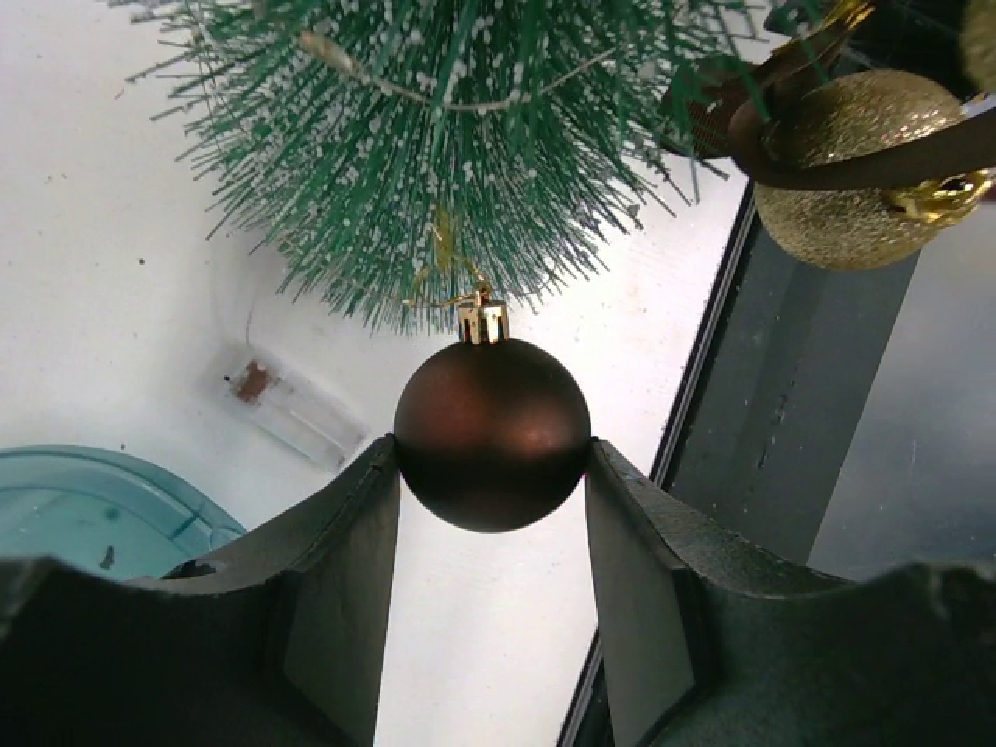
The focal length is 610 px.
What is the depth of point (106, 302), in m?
0.311
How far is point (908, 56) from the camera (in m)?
0.222
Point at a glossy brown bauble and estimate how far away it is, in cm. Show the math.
Position in the image: (492, 420)
Opposite edges: (397, 445), (591, 428)
Span in pixels = √((591 - 397)² + (445 - 428)²) = 195 px
True span ≈ 4.5 cm
Distance = focal length · true span / span in pixels = 610 · 4.5 / 195 = 14.1 cm
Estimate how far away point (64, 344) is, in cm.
30.9
